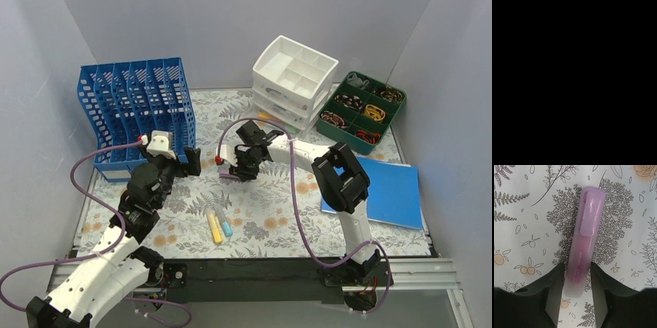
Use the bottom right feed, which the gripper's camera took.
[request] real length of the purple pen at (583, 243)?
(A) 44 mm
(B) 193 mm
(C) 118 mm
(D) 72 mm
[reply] (C)
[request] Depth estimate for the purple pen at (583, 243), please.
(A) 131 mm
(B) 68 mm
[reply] (A)
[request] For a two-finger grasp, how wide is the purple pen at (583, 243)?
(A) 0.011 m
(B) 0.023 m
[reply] (B)
